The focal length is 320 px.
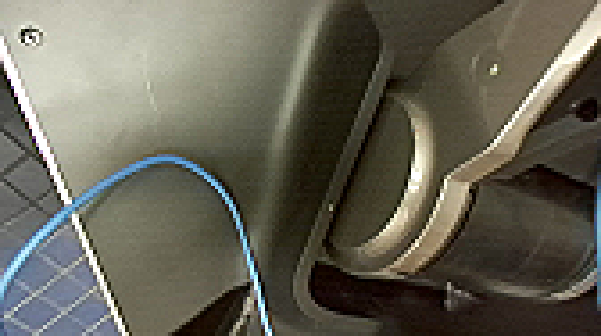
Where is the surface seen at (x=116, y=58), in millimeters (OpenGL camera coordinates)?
(-99, 65, -177)

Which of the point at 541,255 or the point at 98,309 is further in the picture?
the point at 98,309

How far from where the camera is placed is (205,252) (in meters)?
0.209

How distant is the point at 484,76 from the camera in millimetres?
149

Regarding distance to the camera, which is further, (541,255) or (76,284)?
(76,284)

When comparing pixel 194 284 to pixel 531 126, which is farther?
pixel 194 284

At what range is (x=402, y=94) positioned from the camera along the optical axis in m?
0.186

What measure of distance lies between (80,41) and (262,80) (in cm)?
10.1

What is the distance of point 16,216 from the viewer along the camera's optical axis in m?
0.451

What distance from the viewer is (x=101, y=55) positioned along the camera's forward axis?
17.4 cm

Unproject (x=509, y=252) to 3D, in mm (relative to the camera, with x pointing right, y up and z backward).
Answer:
(119, -42, -178)

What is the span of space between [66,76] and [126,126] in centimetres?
3.8

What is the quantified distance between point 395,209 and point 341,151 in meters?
0.050

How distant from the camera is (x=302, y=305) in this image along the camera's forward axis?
21.5cm

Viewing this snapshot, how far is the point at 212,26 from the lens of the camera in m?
0.192

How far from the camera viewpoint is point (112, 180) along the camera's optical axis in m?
0.149

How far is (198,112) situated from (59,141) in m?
0.075
